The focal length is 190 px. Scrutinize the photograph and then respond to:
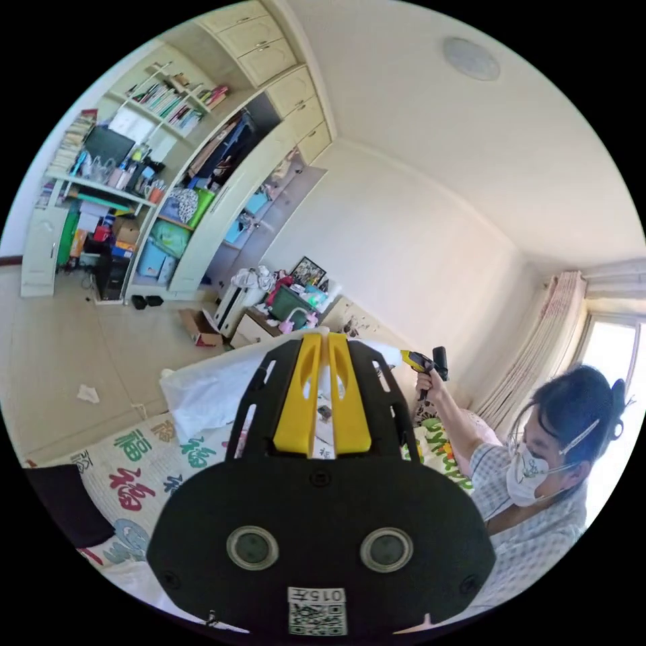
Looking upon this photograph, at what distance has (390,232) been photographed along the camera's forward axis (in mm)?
2039

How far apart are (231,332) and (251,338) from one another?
311 millimetres

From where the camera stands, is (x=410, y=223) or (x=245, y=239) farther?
(x=245, y=239)

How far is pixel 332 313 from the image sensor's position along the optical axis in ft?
7.200

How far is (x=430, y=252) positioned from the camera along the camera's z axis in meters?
1.975

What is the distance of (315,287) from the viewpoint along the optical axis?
2.005m

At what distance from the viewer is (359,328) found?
84.29 inches

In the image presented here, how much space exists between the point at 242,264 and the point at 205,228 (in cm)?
86.0

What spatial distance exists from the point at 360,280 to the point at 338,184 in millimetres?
1374

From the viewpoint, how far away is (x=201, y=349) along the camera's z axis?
5.302 ft

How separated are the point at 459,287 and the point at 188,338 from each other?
3111mm

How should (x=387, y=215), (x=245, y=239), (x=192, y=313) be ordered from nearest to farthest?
(x=192, y=313)
(x=387, y=215)
(x=245, y=239)

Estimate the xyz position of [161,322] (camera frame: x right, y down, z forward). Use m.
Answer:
(-1.656, -0.065, 1.460)

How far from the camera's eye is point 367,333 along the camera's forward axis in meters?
2.136

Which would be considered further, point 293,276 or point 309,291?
point 293,276

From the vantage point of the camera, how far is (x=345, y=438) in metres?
0.063

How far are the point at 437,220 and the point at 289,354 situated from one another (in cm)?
266.8

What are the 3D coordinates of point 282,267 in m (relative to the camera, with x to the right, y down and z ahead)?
(-0.572, -0.809, 2.359)

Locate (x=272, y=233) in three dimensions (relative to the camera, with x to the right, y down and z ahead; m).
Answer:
(-0.742, -1.301, 2.323)

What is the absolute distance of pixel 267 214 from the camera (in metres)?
2.305

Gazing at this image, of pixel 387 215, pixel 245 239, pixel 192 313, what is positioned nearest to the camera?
pixel 192 313

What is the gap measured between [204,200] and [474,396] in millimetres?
4016

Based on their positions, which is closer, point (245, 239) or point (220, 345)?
point (220, 345)
